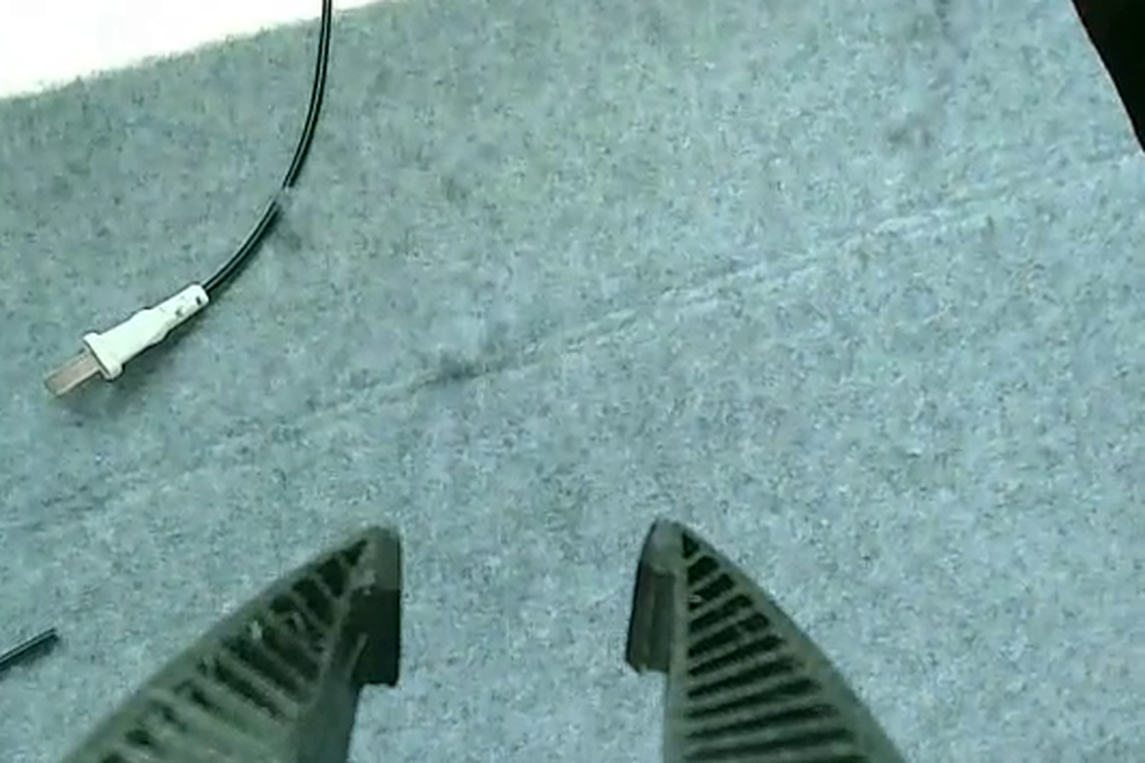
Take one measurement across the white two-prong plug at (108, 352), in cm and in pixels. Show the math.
True span ≈ 5.0 cm
Opposite edges: (45, 383), (202, 307)
Span in the image = sqrt((202 - 45)^2 + (383 - 307)^2) = 174 px
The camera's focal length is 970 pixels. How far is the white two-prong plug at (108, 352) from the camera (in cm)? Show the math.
Depth = focal length * true span / span in the image = 970 * 5.0 / 174 = 27.9 cm
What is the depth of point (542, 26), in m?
0.338
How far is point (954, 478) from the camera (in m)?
0.334
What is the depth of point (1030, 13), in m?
0.367
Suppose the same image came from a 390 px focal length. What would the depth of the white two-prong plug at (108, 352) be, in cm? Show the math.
Depth = focal length * true span / span in the image = 390 * 5.0 / 174 = 11.2 cm
